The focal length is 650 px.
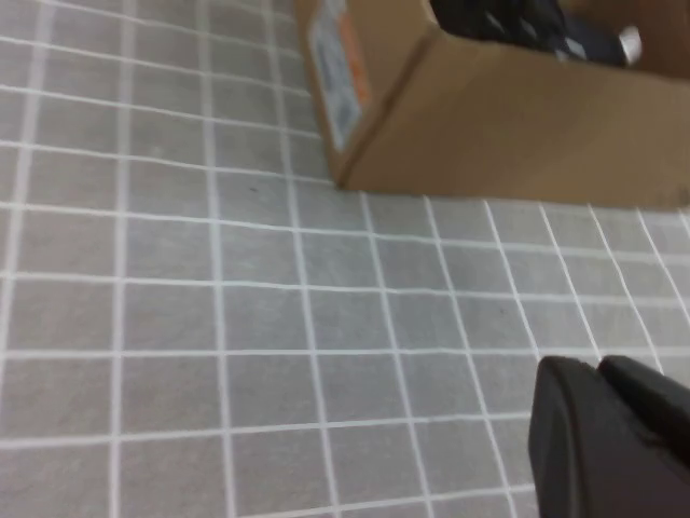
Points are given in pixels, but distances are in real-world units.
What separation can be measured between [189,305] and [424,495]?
148mm

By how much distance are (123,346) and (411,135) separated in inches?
7.32

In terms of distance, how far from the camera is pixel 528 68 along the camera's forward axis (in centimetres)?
33.5

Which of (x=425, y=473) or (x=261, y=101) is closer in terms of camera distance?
(x=425, y=473)

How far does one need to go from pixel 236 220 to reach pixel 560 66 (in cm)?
18.9

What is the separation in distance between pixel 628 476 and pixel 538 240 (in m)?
0.395

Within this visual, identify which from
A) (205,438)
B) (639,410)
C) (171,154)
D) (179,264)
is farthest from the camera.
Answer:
(171,154)

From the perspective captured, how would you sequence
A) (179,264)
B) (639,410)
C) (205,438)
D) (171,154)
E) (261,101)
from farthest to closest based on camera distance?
1. (261,101)
2. (171,154)
3. (179,264)
4. (205,438)
5. (639,410)

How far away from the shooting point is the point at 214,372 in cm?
31.2

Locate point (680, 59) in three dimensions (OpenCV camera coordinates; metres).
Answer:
(0.279, -0.176, 0.541)

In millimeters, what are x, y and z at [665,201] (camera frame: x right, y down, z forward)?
(245, -55, 499)

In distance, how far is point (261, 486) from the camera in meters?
0.293

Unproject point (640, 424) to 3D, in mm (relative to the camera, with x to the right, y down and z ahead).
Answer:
(40, 20, 87)

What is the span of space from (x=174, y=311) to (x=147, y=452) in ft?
0.231

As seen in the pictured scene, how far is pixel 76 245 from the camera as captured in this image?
32.2 centimetres

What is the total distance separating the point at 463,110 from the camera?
0.351 metres

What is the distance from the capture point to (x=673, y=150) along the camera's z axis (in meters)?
0.435

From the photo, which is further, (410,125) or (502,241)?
(502,241)

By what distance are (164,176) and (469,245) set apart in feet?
0.635

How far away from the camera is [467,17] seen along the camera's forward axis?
44.3 cm

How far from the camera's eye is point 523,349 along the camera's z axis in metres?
0.392

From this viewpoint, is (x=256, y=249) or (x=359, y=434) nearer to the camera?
(x=359, y=434)

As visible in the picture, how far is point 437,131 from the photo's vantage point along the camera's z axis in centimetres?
36.2
